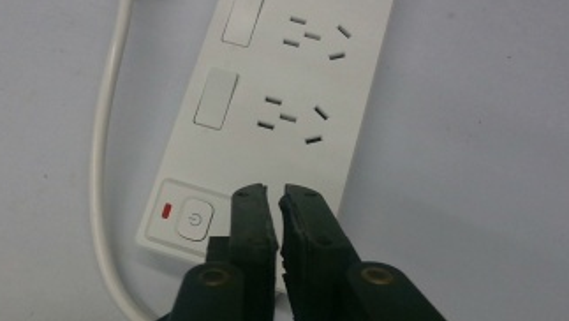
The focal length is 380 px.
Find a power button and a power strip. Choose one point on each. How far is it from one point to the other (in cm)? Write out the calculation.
Power button: pixel (196, 216), depth: about 17.0 cm
Power strip: pixel (273, 110), depth: about 17.8 cm
Difference in the image plane: about 6.0 cm
Depth difference = 17.8 - 17.0 = 0.8 cm
Straight-line distance = sqrt(difference in the image plane^2 + depth difference^2) = sqrt(6.0^2 + 0.8^2) = 6.1 cm
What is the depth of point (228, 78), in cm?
18.1
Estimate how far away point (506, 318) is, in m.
0.18
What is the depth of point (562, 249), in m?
0.19
